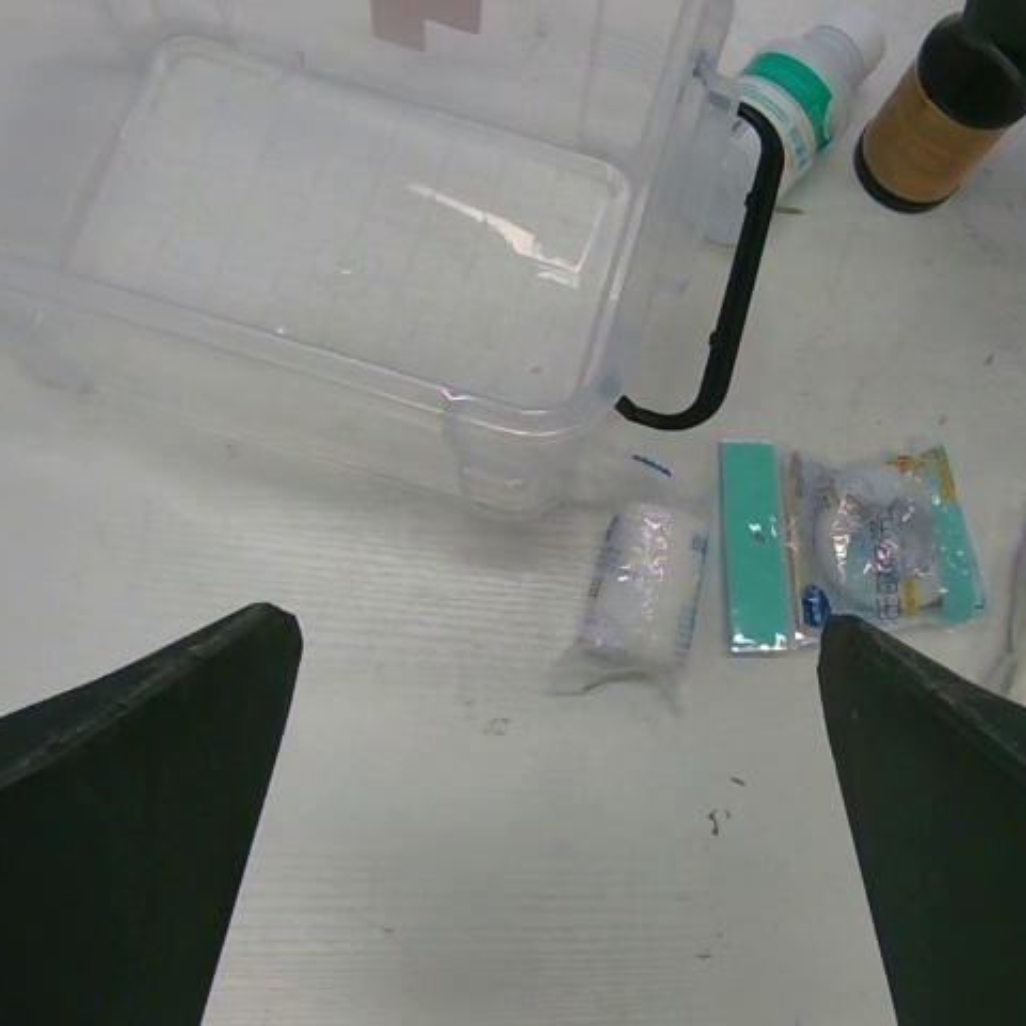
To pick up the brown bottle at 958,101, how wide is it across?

4.1 centimetres

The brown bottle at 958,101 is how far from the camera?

31.6 centimetres

